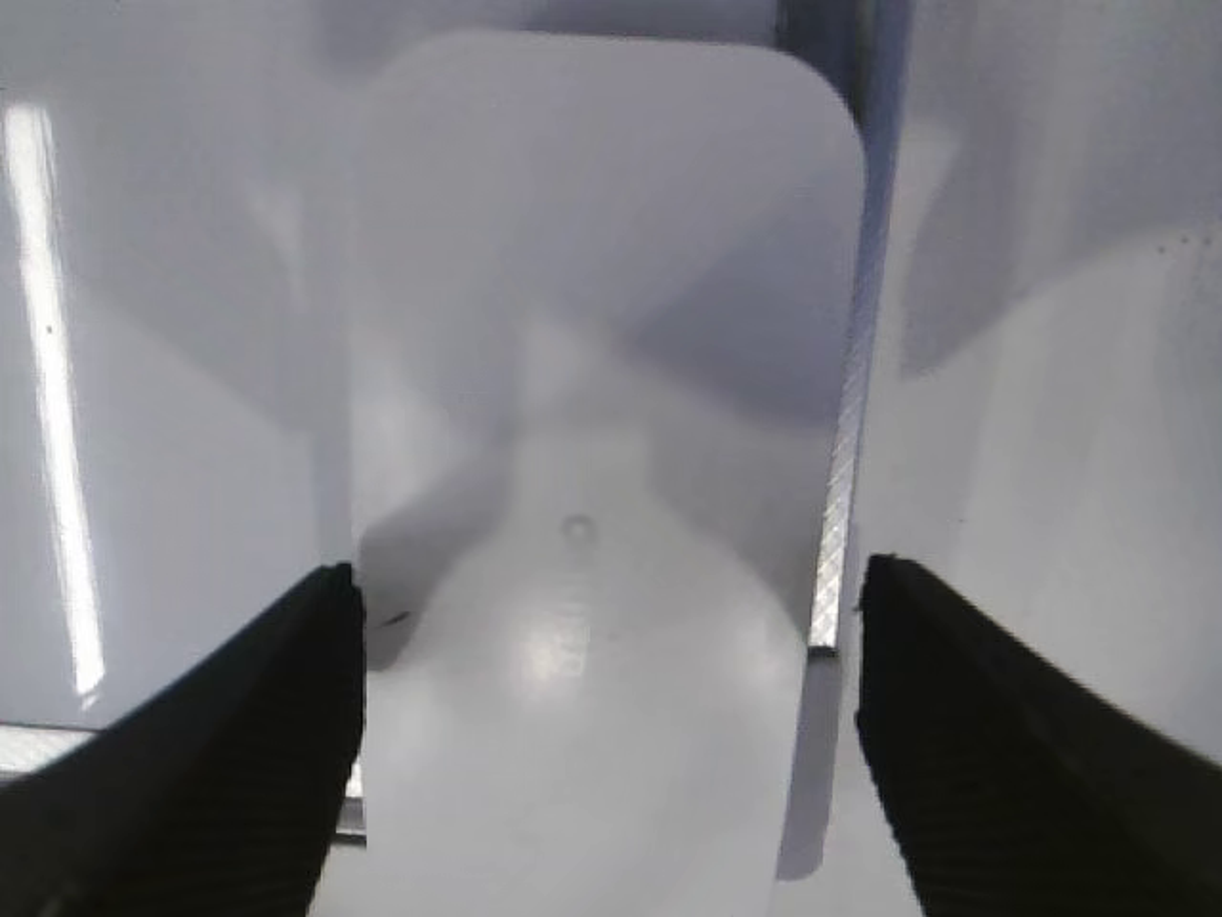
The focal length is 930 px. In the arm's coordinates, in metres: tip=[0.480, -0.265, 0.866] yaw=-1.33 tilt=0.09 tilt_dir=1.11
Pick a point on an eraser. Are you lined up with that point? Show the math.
Eraser: at (594, 383)
Going straight down, the gripper lands at: (608, 600)
Error right in the image: about -0.002 m
Error up in the image: about 0.030 m
Image right, in the arm's axes = (cos(yaw), sin(yaw)) = (cos(-1.33), sin(-1.33)) = (0.238, -0.971)
Image up, in the arm's axes = (-sin(yaw), cos(yaw)) = (0.971, 0.238)
Move = error right * image right + error up * image up = -0.002 * (0.238, -0.971) + 0.030 * (0.971, 0.238) = (0.029, 0.009) m
Target = tip + move = (0.480, -0.265) + (0.029, 0.009) = (0.509, -0.256) m
Distance to move = sqrt(0.029^2 + 0.009^2) = 0.030 m
Lined up (within 0.02 m)? 0.030 >= 0.02, so no
